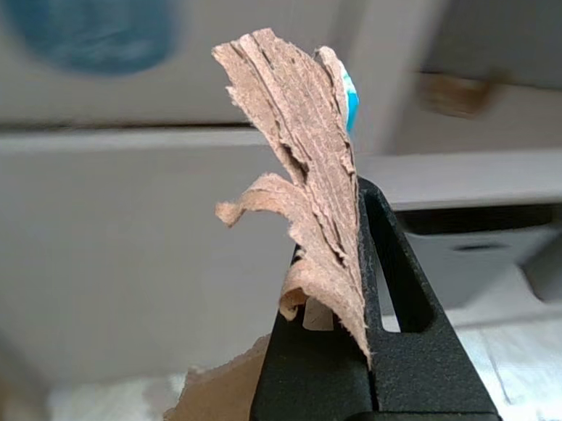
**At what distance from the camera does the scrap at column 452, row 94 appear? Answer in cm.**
60.0

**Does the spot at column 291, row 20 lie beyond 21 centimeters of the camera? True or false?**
True

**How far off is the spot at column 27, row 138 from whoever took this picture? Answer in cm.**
35.2

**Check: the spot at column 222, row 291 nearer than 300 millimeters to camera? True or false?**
False

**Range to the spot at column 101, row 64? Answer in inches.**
12.2

